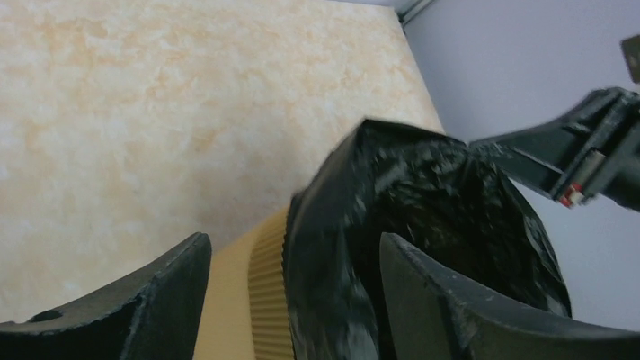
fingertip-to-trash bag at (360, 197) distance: 0.088 m.
